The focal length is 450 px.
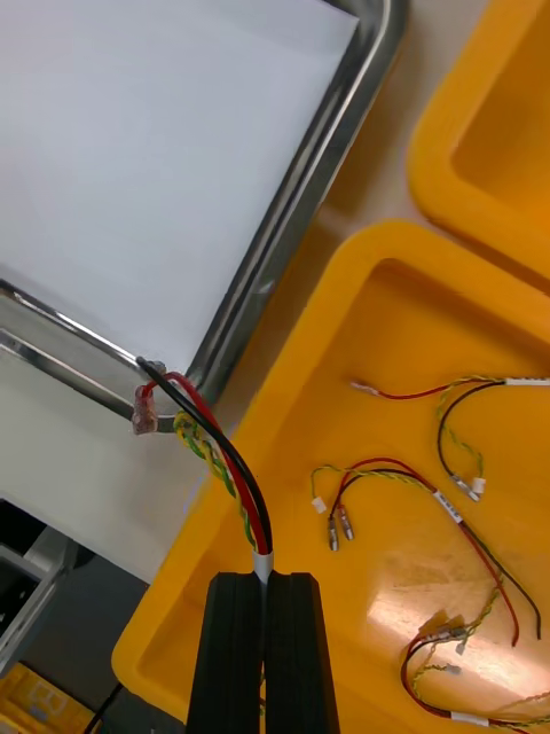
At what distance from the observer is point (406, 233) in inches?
6.84

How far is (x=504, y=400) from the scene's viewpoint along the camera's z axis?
0.806 ft

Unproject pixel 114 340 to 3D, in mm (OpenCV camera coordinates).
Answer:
(-94, -16, 279)

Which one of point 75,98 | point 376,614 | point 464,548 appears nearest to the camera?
point 75,98

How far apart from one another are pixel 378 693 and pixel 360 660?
30 millimetres

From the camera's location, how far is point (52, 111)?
249 mm

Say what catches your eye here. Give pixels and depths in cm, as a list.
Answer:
- metal tray [313, 182]: 20.7 cm
- yellow bin [308, 358]: 19.4 cm

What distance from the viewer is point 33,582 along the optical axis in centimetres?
58.3

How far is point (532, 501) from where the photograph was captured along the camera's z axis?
258 millimetres

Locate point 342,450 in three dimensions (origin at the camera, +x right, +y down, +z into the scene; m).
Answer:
(0.046, 0.050, 0.270)

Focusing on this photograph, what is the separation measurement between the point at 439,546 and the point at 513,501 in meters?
0.052

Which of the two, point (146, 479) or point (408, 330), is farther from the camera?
point (146, 479)

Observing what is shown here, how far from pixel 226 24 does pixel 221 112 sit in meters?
0.040

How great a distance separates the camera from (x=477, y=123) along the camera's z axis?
215mm

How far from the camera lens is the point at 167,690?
26.8 centimetres

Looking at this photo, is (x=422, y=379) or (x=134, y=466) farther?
(x=134, y=466)

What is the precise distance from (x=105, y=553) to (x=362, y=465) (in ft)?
0.666

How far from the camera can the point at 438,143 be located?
0.164 m
